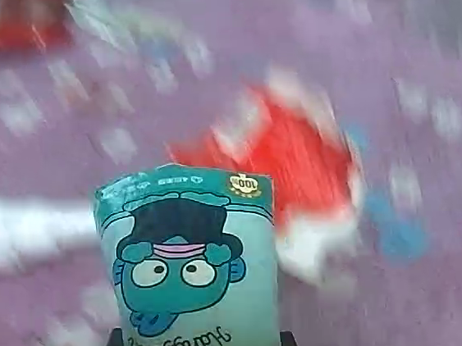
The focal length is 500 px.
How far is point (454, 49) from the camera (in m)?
0.376
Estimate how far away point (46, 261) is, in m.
0.220
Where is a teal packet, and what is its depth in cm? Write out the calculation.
Location: (185, 236)
Edges: (116, 293), (277, 288)
Apparent size = sqrt((277 - 116)^2 + (293 - 288)^2) = 161 px
Actual size ≈ 3.4 cm
Distance from the camera = focal length * actual size / apparent size = 500 * 3.4 / 161 = 10.6 cm
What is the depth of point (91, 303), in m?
0.200
